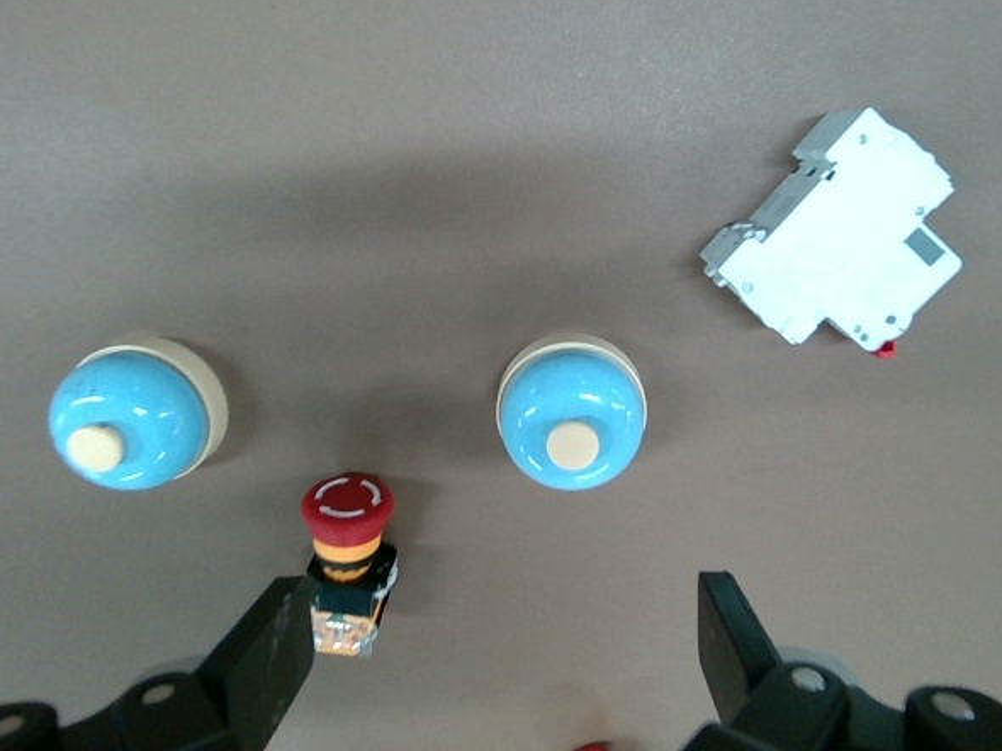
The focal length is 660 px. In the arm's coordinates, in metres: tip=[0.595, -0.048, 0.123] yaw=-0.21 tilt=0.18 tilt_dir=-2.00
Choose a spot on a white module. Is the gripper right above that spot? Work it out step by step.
White module: at (839, 248)
Where the gripper would land: (525, 429)
Gap right in the image ≈ 0.112 m
Gap up in the image ≈ 0.068 m
Image right, in the arm's axes = (cos(yaw), sin(yaw)) = (cos(-0.21), sin(-0.21)) = (0.978, -0.208)
Image up, in the arm's axes = (-sin(yaw), cos(yaw)) = (0.208, 0.978)
Move = gap right × image right + gap up × image up = 0.112 × (0.978, -0.208) + 0.068 × (0.208, 0.978) = (0.124, 0.043) m
Target = tip + move = (0.595, -0.048) + (0.124, 0.043) = (0.719, -0.005) m
Length of the move = √(0.124² + 0.043²) = 0.131 m
Lined up (within 0.02 m)? 0.131 ≥ 0.02, so no
